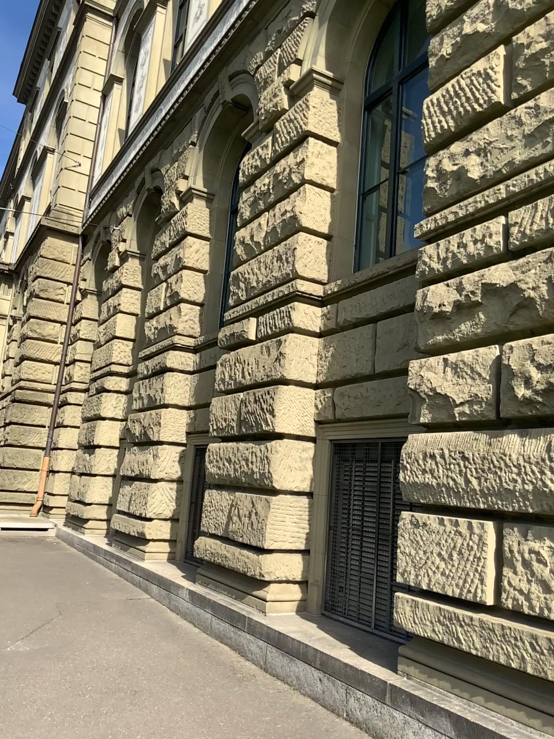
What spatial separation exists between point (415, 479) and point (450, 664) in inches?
42.1

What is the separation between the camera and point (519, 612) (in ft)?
10.4

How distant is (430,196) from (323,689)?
11.5 feet

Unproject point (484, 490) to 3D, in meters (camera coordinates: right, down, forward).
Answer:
(1.18, 0.73, 3.46)

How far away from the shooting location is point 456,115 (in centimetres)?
432

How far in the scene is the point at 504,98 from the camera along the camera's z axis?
392cm

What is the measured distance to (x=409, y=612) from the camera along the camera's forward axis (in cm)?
378

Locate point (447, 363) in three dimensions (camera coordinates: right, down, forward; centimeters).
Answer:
(109, 1, 390)

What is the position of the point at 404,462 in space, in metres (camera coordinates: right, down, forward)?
(0.85, 0.67, 4.09)

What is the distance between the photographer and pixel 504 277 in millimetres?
3650

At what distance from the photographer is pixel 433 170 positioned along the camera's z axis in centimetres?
443

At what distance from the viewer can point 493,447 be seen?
3467mm

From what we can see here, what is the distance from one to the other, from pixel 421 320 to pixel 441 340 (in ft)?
0.84

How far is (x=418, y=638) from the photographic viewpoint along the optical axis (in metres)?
3.72

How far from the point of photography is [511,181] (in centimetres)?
376
